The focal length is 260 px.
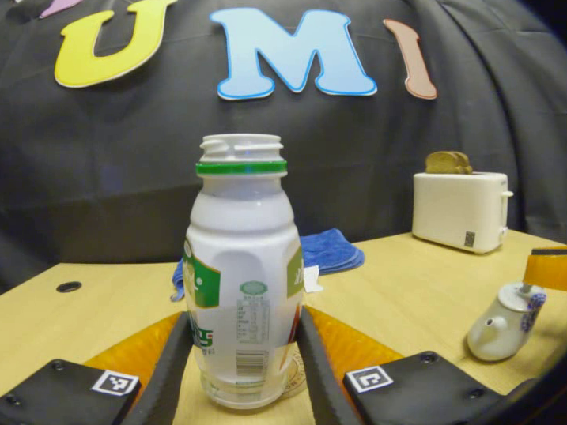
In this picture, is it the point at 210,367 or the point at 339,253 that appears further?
the point at 339,253

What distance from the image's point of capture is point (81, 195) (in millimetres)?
437

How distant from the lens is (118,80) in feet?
1.243

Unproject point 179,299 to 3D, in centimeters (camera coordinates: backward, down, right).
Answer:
(-34.5, 15.4, -15.4)

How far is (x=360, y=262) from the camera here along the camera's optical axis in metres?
0.445

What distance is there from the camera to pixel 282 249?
0.097 meters

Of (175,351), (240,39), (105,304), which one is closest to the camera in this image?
(175,351)

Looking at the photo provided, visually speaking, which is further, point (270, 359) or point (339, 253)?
point (339, 253)

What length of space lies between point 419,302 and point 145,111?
603 mm

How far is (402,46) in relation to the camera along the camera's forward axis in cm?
50.0

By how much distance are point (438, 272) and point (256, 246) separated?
0.410 metres

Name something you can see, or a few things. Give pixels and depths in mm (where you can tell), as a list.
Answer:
- teapot (503, 325)
- table (48, 316): 233 mm
- round coaster (295, 381): 163 mm
- water bottle (243, 285)

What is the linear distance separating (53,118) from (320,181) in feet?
2.140

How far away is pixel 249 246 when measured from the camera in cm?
9.1

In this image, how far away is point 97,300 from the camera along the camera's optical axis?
1.037 feet

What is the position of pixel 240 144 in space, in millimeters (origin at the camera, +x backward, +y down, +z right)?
(-91, -29, -16)

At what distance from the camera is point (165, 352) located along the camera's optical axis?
0.085 metres

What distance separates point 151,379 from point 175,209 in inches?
18.27
